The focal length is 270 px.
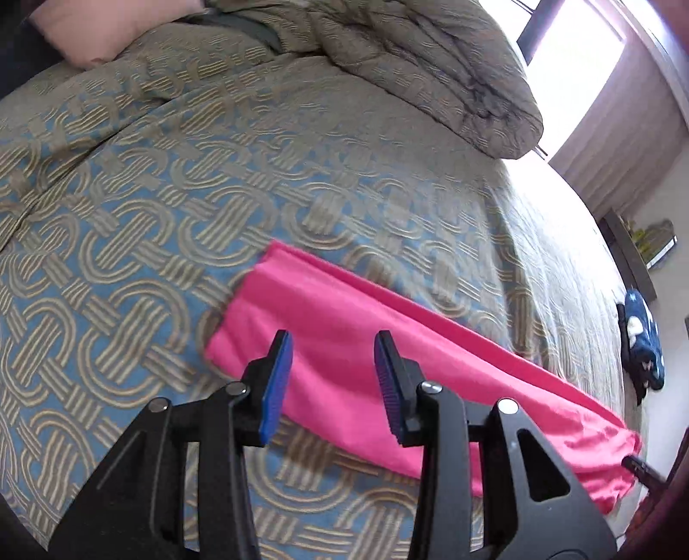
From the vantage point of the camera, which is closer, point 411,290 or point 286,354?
point 286,354

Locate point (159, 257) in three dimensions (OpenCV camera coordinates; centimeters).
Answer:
(-12.3, -1.1, 15.8)

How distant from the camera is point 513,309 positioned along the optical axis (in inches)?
9.73

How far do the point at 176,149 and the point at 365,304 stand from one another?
0.788 feet

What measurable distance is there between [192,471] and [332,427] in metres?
0.085

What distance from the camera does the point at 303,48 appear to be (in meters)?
0.481

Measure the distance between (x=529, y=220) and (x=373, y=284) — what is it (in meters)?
0.422

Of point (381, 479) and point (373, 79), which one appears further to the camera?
point (373, 79)

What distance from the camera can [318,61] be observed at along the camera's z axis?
1.578 feet

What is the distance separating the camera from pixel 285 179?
238 mm

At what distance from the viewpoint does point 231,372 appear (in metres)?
0.136

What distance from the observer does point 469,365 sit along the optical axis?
0.524 feet

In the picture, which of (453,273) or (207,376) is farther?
(453,273)

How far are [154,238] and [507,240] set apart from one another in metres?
0.393

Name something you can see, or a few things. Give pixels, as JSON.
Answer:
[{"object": "pink pillow", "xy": [116, 30]}]

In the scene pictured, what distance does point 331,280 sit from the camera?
0.179 m

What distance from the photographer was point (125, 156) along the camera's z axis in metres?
0.188

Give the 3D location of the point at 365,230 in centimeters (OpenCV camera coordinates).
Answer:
(2.9, -3.9, 23.3)
